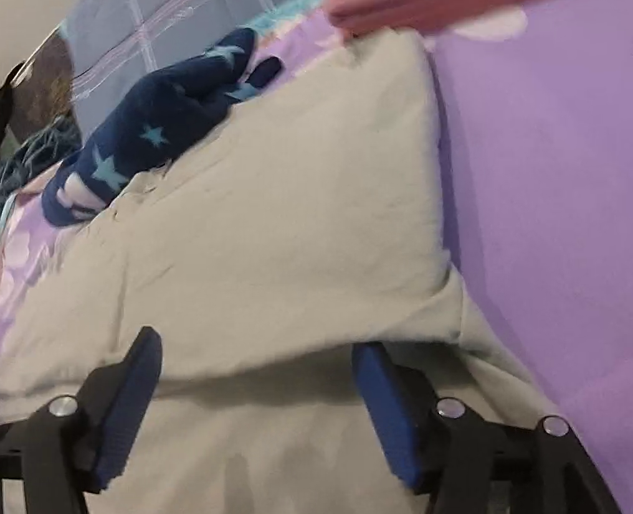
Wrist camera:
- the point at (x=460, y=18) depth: 19.8 cm
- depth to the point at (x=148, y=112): 29.6 cm
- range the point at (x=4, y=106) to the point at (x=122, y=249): 128.1 cm
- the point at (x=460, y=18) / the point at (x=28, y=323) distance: 47.2 cm
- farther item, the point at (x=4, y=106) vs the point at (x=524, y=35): the point at (x=4, y=106)
